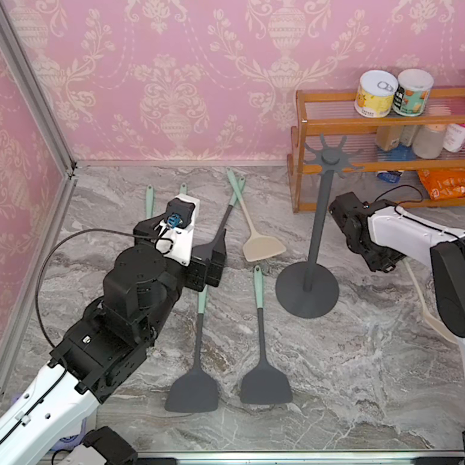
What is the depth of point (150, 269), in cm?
50.5
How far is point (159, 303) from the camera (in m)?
0.533
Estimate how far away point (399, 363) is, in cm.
88.6
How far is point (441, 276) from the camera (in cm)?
59.0
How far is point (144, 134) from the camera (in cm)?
118.8
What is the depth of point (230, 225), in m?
1.096
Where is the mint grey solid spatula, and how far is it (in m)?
(267, 384), 0.835 m
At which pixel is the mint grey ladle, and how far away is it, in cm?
(195, 390), 85.5 cm
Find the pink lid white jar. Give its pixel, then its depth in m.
(429, 140), 1.007 m
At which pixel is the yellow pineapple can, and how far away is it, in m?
(374, 98), 0.874 m
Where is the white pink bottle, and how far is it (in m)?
(457, 133), 0.985 m
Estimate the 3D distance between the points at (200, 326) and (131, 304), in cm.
44.8
